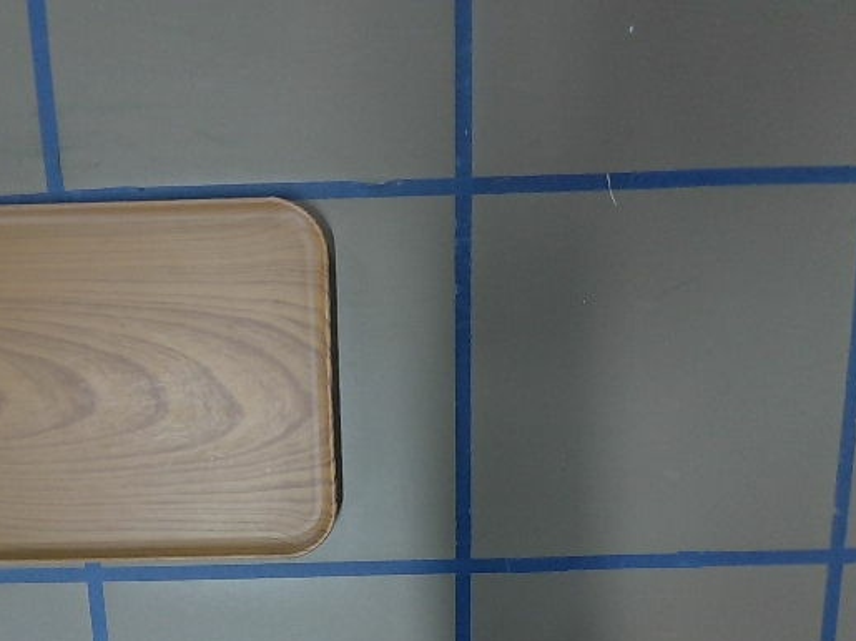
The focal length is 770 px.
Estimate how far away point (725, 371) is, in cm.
47.6
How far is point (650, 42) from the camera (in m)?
0.439
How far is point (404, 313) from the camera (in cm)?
47.1
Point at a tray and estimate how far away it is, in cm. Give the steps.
Location: (70, 381)
Edges: (76, 204), (86, 559)
Span in the image = sqrt((86 - 76)^2 + (559 - 204)^2) = 355 px
True span ≈ 22.7 cm
Depth = focal length * true span / span in the image = 770 * 22.7 / 355 = 49.2 cm
